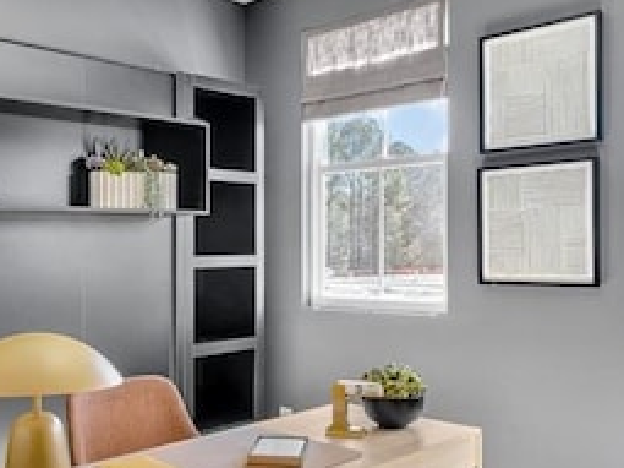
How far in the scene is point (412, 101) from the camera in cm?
378

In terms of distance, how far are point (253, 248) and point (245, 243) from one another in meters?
0.06

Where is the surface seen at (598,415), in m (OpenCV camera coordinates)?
(1.15, 0.73, 3.15)

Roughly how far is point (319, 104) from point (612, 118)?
1583 millimetres

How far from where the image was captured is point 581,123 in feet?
10.5

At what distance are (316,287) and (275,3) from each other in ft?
5.38

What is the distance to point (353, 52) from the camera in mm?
4031

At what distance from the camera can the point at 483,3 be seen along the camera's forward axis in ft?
11.6

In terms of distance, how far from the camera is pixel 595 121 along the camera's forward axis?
124 inches

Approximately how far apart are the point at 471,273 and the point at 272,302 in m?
1.32

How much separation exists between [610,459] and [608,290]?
2.21 ft

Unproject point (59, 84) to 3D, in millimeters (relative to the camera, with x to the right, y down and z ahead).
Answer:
(-1145, -672, 3430)

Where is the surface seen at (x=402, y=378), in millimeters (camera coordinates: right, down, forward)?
(274, 449, 2380)

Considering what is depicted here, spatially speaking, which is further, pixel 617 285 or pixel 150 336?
pixel 150 336

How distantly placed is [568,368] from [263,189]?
195 centimetres

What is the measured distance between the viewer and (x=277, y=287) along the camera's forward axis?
442cm

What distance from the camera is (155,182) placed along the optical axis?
142 inches

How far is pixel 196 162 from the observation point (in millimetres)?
3785

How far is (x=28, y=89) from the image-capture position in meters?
3.31
